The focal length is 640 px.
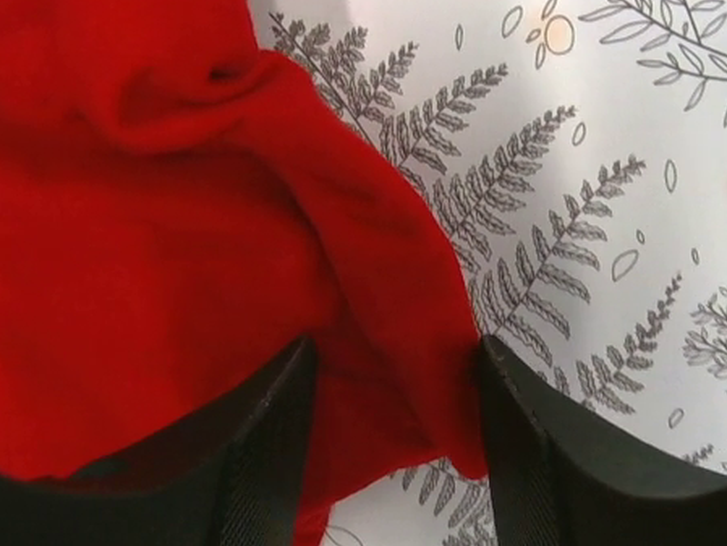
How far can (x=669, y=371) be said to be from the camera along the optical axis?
0.15 metres

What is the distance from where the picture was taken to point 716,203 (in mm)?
139

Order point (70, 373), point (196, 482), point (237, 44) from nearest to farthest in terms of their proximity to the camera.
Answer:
1. point (196, 482)
2. point (237, 44)
3. point (70, 373)

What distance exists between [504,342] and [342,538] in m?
0.07

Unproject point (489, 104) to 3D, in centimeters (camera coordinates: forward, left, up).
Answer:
(14.3, -2.9, 3.8)

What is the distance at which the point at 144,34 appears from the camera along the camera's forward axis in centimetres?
12.0

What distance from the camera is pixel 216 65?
0.12 metres

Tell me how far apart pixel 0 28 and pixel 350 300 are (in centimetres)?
8.7

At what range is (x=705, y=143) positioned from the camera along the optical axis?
0.14 metres

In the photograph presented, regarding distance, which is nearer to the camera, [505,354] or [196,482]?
[196,482]

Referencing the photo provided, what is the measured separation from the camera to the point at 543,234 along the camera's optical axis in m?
0.15

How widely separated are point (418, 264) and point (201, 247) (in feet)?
0.15

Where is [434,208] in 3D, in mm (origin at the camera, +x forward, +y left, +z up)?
(148, -17, 15)

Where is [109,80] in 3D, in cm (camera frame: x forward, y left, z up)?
(11.9, 4.7, 3.5)

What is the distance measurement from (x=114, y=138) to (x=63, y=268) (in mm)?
34

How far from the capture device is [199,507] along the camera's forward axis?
65 millimetres

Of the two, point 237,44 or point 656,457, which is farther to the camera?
point 237,44

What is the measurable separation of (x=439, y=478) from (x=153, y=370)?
74 mm

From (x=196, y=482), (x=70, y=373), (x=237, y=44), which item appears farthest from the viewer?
(x=70, y=373)

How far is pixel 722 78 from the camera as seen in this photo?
13.5 cm

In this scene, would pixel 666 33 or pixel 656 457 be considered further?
pixel 666 33

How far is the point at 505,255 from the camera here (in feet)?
0.48

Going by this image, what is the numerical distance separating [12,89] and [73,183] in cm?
2.0
